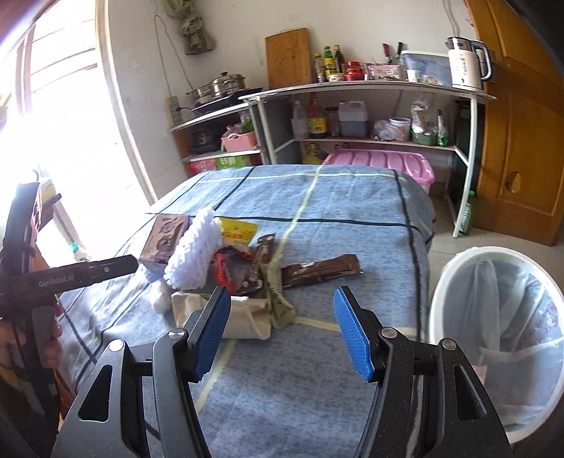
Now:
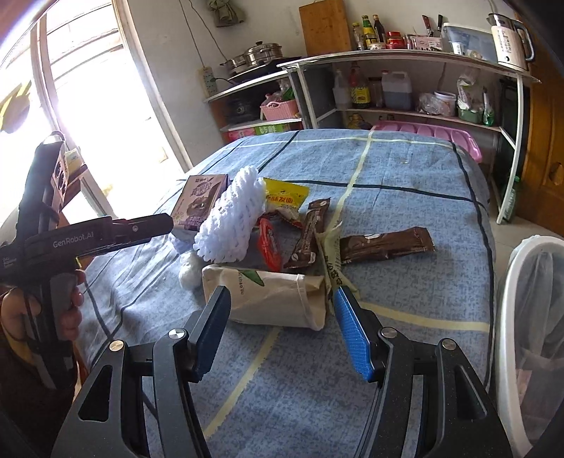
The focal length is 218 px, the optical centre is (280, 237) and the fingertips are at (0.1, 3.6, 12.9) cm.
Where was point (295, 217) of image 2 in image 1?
[246, 250]
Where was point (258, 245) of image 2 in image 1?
[215, 275]
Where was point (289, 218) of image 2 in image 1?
[241, 252]
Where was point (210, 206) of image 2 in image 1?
[176, 243]
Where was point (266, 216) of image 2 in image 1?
[221, 251]
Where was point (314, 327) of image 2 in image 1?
[261, 338]
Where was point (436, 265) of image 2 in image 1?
[365, 284]
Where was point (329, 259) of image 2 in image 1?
[270, 284]
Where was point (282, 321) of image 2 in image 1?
[235, 334]
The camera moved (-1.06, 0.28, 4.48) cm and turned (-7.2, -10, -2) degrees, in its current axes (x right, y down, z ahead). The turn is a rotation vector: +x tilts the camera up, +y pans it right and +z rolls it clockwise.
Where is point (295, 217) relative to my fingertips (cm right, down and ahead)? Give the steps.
Same point in image 1: (246, 250)
Lens distortion: small
Corrected for the turn = (246, 250) rotated by (7.2, 10, 2) degrees = (284, 222)
Parallax in x = 284 - 295 = -11 px
Pixels from centre = 284 - 280 = 4 px
Depth = (focal length * move right - pixels from centre * move ahead) / parallax = (218 * (-1.06) - 4 * 4.48) / (-11) = (-231.08 - 17.92) / (-11) = -249 / (-11) = 22.6 cm
Right of the camera = (x - centre x) * depth / focal length = (295 - 280) * 22.6 / 218 = 1.6 cm
Down from the camera = (y - centre y) * depth / focal length = (217 - 237) * 22.6 / 218 = -2.1 cm
From the fingertips = (right, down, depth) - fingertips = (1.6, -2.1, 22.6) - (0.1, 3.6, 12.9) = (1.5, -5.7, 9.7) cm
Is that point where the fingertips would close? no
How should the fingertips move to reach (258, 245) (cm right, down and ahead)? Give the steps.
Same point in image 1: (215, 275)
Lens distortion: small
Corrected for the turn = (215, 275) rotated by (7.2, 10, 2) degrees = (255, 245)
Parallax in x = 255 - 258 = -3 px, too small to triangulate
Estimated depth ~ 17.0 cm
Right of the camera = (x - centre x) * depth / focal length = (258 - 280) * 17.0 / 218 = -1.7 cm
Down from the camera = (y - centre y) * depth / focal length = (245 - 237) * 17.0 / 218 = 0.6 cm
From the fingertips = (right, down, depth) - fingertips = (-1.7, 0.6, 17.0) - (0.1, 3.6, 12.9) = (-1.8, -3.0, 4.1) cm
Is that point where the fingertips would close? no
